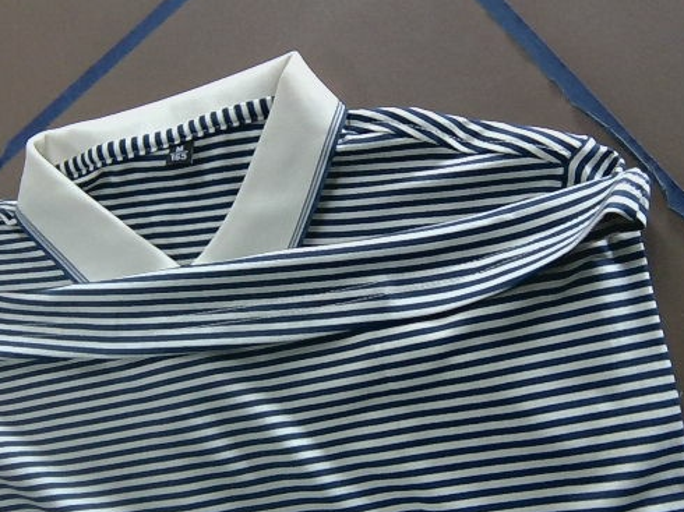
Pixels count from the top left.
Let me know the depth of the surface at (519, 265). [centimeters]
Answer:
28.9
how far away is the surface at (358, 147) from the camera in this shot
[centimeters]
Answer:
31.9
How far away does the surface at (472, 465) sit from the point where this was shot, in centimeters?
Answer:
29.2
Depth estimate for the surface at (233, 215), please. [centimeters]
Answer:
33.2
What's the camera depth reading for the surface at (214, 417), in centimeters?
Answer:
32.2
